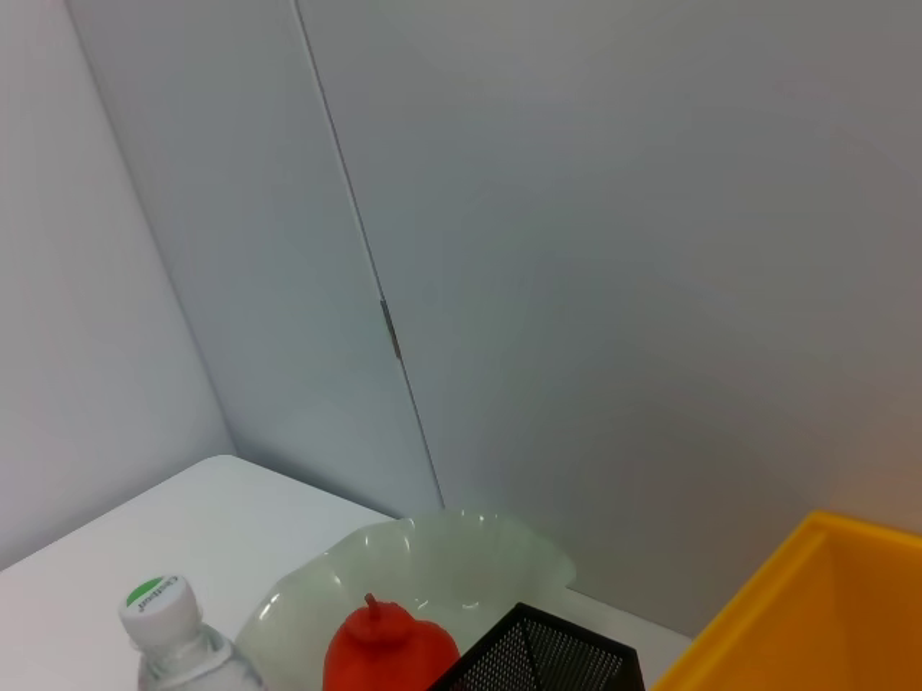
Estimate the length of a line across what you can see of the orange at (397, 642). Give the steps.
Real size ~ 7.7 cm
Endpoints: (330, 642), (455, 642)
Size in pixels = 455 - 330 = 125 px
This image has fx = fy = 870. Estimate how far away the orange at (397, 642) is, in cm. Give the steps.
Depth = focal length * real size / size in pixels = 870 * 7.7 / 125 = 53.6 cm
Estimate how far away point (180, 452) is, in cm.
97.4
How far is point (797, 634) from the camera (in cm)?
41.3
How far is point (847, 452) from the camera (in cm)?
40.8
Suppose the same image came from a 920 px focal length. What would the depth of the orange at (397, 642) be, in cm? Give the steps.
Depth = focal length * real size / size in pixels = 920 * 7.7 / 125 = 56.7 cm
